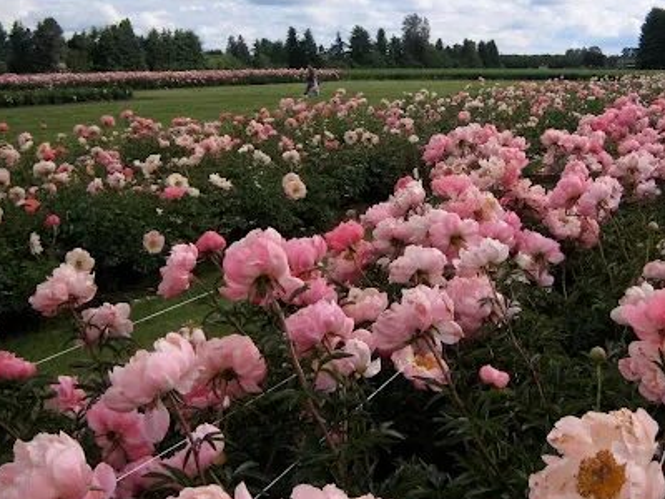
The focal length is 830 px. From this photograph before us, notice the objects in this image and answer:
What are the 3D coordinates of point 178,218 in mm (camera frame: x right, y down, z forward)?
(-1385, -285, 7699)

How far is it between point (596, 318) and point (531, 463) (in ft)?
4.09

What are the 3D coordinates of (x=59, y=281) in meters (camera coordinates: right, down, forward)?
(-0.78, 0.09, 2.47)

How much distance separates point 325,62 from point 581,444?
68931 millimetres

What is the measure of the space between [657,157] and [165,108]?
20.4 metres

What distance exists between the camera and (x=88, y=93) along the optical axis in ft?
102

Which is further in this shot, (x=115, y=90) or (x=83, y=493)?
(x=115, y=90)

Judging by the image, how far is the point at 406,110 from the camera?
1262 centimetres

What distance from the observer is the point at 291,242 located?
2114mm

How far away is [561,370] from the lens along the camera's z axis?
225 cm

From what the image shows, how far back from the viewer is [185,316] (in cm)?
623

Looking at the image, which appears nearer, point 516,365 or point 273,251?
point 273,251

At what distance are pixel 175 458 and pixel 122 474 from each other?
13cm

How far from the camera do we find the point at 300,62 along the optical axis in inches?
2824

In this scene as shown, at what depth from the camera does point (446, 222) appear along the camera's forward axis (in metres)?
2.64

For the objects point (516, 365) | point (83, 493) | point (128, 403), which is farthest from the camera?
point (516, 365)

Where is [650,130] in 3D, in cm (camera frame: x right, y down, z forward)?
(210, -78, 532)

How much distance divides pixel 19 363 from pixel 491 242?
134cm

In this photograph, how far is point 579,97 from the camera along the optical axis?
12.2m

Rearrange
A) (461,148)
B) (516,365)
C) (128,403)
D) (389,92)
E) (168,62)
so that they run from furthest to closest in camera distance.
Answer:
(168,62)
(389,92)
(461,148)
(516,365)
(128,403)

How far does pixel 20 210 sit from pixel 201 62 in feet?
195

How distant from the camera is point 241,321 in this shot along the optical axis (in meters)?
2.47

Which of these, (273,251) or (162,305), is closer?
(273,251)
